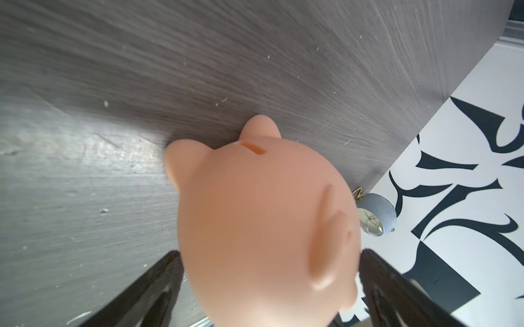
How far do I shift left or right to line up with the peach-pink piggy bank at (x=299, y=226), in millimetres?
Estimate: 14 millimetres right.
